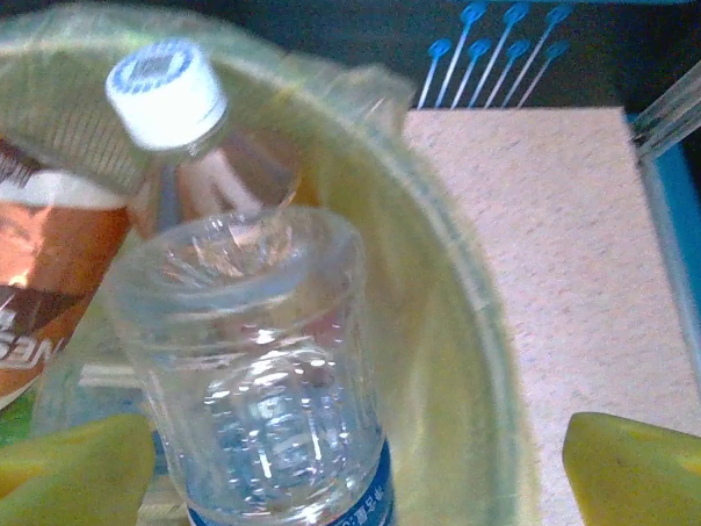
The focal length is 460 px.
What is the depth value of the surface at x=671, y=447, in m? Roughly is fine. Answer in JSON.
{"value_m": 0.07}
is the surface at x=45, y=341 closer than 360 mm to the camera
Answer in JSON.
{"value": true}
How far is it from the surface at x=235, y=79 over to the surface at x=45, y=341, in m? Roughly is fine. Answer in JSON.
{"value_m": 0.12}
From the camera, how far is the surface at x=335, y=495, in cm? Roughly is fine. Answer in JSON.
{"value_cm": 12}
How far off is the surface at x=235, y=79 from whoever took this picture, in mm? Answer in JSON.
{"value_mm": 159}
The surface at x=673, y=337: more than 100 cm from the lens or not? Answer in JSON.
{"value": false}
